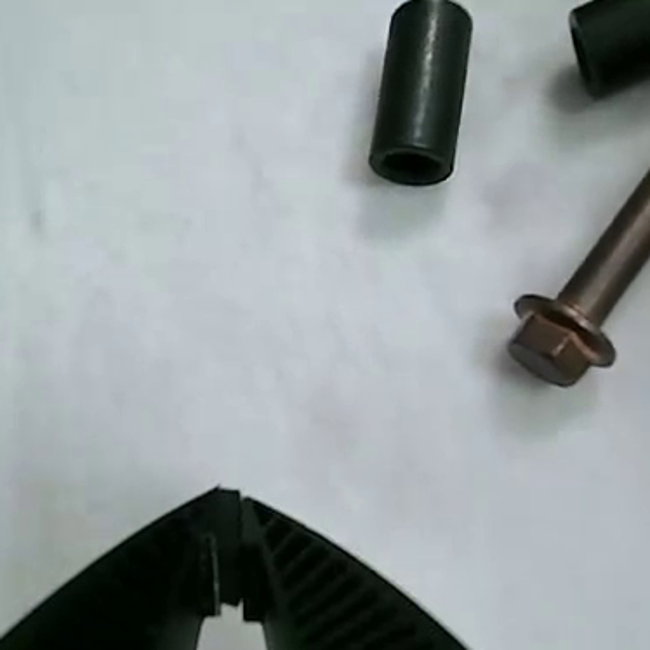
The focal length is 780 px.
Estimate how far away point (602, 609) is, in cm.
13.9
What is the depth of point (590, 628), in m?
0.14
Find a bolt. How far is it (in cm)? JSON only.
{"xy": [636, 221], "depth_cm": 14.2}
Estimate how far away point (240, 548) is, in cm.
12.6
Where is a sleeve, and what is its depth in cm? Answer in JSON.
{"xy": [421, 91], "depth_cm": 15.4}
